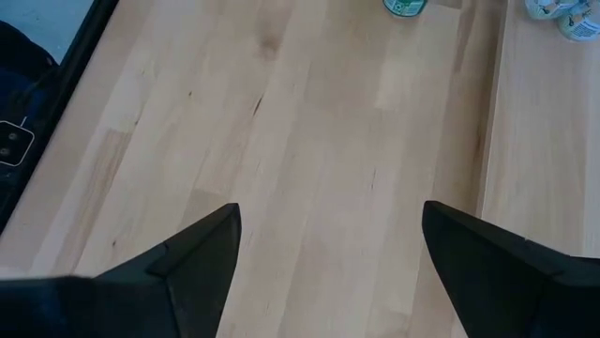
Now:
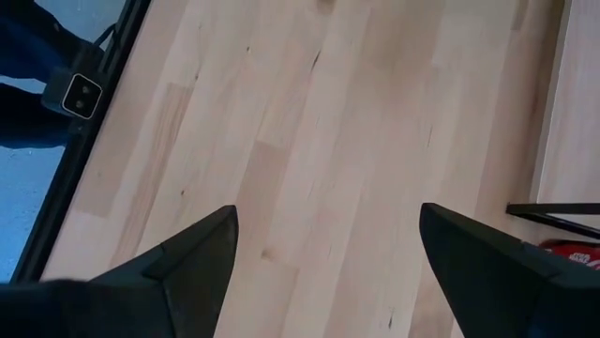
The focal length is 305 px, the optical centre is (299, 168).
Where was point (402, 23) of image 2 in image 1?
[345, 67]
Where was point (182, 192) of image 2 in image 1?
[113, 243]
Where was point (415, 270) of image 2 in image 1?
[361, 323]
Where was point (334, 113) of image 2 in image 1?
[276, 157]
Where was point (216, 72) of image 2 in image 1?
[157, 117]
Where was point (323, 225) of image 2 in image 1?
[263, 275]
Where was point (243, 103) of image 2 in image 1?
[183, 148]
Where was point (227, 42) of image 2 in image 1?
[170, 87]
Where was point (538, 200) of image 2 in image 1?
hidden
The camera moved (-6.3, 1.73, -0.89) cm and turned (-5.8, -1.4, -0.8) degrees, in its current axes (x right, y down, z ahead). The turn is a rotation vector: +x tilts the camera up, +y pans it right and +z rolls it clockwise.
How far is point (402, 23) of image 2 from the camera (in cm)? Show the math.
In image 1: (345, 67)
Lens distortion: small
Without the rotation = (345, 67) rotated by (5.8, 1.4, 0.8) degrees = (356, 32)
Parallax in x = 356 - 402 = -46 px
Pixels from centre = 356 - 299 = 57 px
Depth = (focal length * move right - pixels from centre * move ahead) / parallax = (305 * (-6.3) - 57 * (-0.89)) / (-46) = (-1921.5 - (-50.73)) / (-46) = -1870.77 / (-46) = 40.7 cm
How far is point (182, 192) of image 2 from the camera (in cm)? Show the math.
In image 1: (113, 243)
Lens distortion: small
Without the rotation = (113, 243) rotated by (5.8, 1.4, 0.8) degrees = (126, 208)
Parallax in x = 126 - 182 = -56 px
Pixels from centre = 126 - 299 = -173 px
Depth = (focal length * move right - pixels from centre * move ahead) / parallax = (305 * (-6.3) - (-173) * (-0.89)) / (-56) = (-1921.5 - 153.97) / (-56) = -2075.47 / (-56) = 37.1 cm
